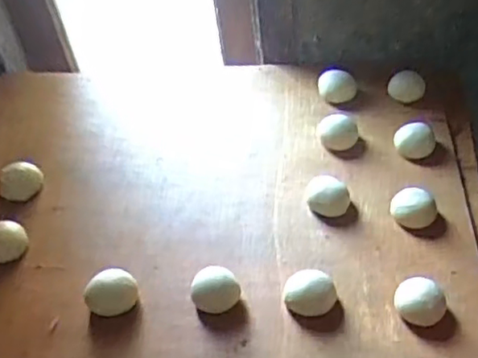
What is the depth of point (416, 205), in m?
0.598
